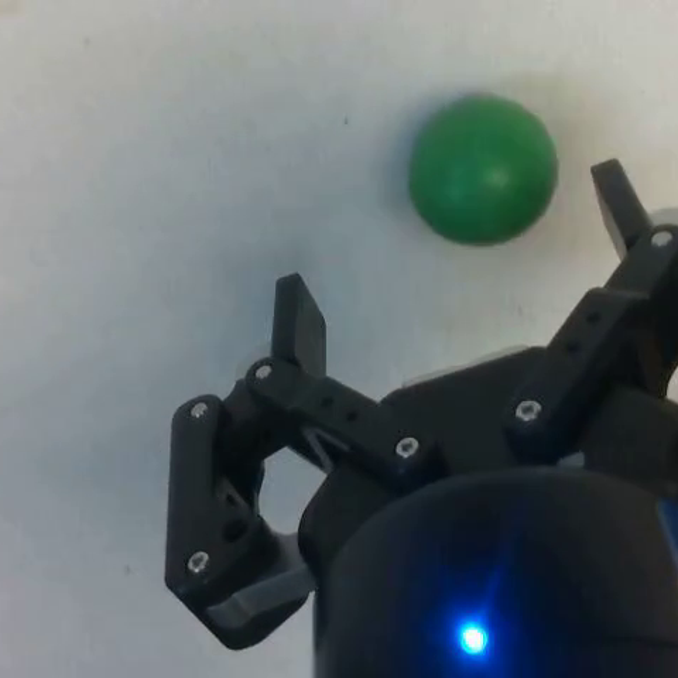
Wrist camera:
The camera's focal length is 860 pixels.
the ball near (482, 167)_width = 0.042 meters.
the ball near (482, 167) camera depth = 0.236 meters.
